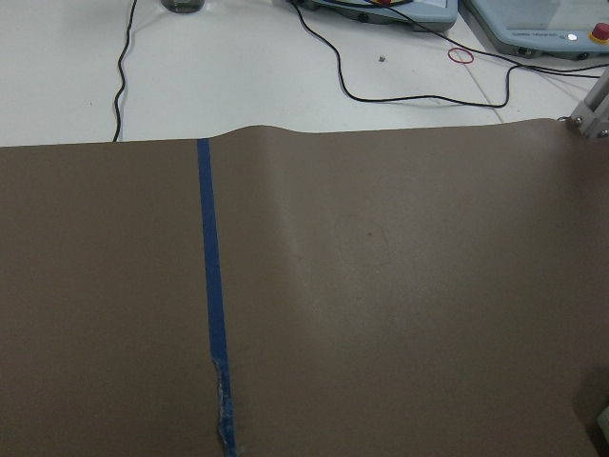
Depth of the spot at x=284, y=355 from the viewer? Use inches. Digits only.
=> 11.0
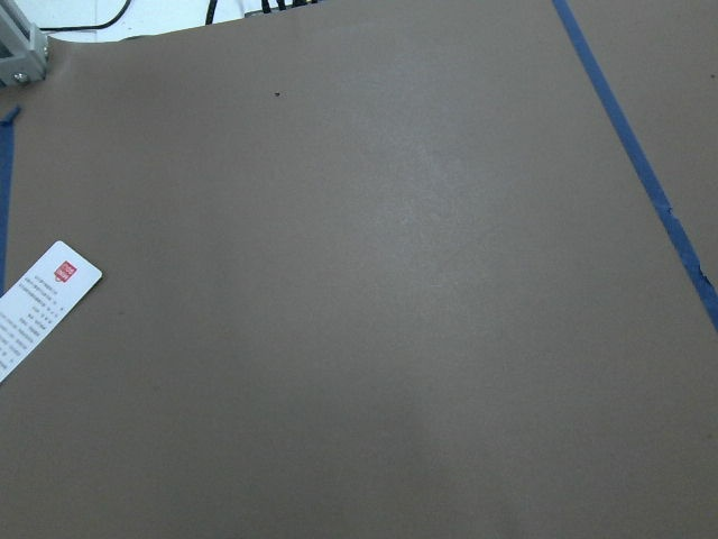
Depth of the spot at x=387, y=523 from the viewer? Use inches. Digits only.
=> 9.8
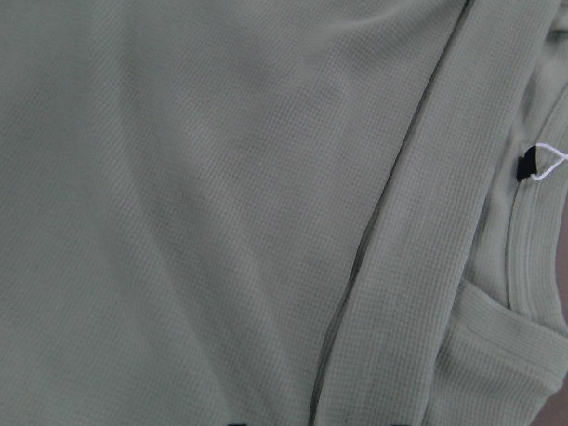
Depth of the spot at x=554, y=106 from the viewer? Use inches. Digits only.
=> 9.0
